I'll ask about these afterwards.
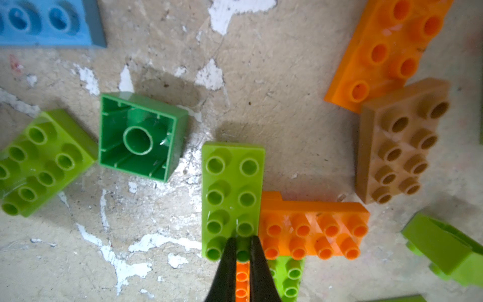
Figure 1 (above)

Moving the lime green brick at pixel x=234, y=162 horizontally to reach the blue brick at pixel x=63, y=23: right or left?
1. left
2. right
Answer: 1
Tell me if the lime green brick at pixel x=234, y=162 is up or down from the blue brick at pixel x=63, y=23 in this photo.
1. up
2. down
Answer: 2
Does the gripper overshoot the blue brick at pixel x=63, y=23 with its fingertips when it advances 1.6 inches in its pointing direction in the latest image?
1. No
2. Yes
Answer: 2
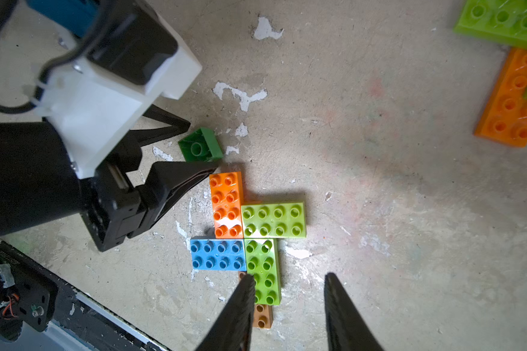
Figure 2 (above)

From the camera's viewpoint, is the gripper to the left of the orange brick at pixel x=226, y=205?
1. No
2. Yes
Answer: 1
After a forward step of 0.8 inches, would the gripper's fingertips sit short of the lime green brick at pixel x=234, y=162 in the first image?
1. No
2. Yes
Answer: 1
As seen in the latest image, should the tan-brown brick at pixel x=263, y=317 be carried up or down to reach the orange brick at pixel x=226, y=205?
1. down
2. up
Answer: 2
